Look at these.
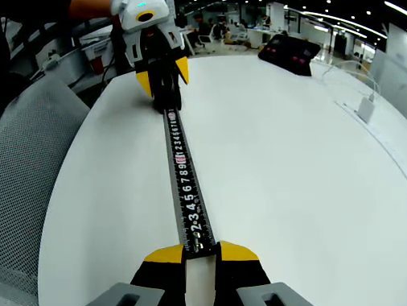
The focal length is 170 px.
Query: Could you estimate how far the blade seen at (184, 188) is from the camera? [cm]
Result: About 15.7 centimetres.
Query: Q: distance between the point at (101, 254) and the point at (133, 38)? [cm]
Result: About 29.3 centimetres.
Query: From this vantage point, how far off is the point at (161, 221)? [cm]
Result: About 14.4 centimetres.
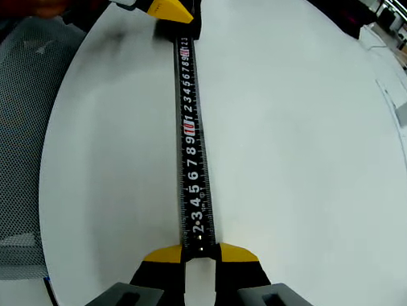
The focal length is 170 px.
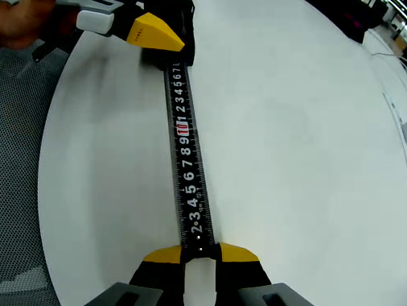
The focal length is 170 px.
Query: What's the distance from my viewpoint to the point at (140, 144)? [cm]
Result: About 14.5 centimetres.
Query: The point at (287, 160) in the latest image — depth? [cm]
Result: About 13.8 centimetres.
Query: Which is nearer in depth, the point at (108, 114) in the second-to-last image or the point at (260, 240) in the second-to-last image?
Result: The point at (260, 240) in the second-to-last image.
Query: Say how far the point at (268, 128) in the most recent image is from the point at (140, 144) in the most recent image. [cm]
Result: About 11.6 centimetres.
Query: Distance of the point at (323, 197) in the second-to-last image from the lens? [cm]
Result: About 12.9 centimetres.
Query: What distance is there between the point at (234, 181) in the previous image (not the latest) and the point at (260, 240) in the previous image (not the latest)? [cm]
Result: About 5.5 centimetres.
